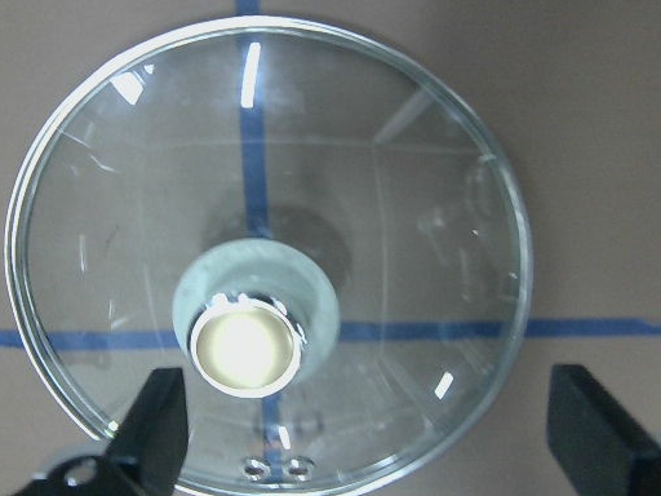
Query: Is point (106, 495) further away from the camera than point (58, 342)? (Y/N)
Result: N
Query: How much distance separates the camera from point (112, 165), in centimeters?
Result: 26.7 cm
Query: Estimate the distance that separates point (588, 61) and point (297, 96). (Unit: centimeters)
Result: 12.0 cm
